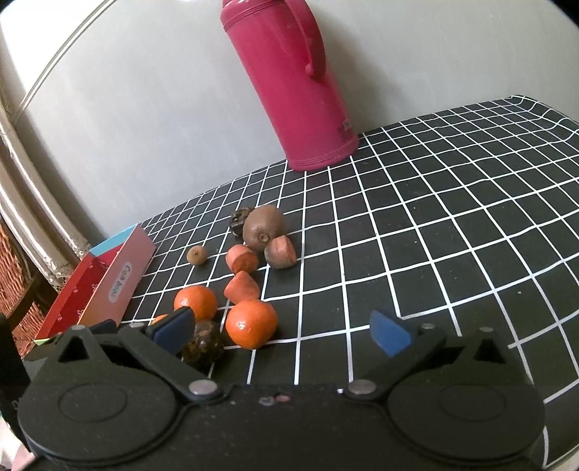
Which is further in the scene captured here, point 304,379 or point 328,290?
point 328,290

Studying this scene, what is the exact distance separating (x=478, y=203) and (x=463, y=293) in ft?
0.375

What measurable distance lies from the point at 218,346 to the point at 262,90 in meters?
0.365

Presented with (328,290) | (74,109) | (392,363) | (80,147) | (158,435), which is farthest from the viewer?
(80,147)

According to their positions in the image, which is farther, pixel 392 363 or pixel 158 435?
pixel 392 363

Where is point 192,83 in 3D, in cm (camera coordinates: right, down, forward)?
(-18.5, -33.0, 45.0)

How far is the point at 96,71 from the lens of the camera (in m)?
0.415

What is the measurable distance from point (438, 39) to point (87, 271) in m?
0.838

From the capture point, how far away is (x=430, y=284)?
0.606ft

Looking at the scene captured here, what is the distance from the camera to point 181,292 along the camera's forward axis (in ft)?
0.796

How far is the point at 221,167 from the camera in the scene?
1.853ft

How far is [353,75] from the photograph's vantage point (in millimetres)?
421

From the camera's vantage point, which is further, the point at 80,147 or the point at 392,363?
the point at 80,147

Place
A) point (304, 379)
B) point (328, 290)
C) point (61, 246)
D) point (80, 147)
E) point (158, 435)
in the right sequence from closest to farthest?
point (158, 435) < point (304, 379) < point (328, 290) < point (80, 147) < point (61, 246)

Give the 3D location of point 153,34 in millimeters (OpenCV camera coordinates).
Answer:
(-271, -437, 377)

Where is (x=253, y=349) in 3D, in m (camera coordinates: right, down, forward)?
(-0.024, 0.079, 0.196)

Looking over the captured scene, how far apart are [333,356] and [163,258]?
0.331 metres

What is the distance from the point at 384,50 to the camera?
380 millimetres

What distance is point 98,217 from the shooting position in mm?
683

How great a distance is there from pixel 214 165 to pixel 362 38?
1.343ft

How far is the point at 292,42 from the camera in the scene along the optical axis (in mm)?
302

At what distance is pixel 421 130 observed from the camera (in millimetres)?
388

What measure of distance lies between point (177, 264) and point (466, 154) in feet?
1.436
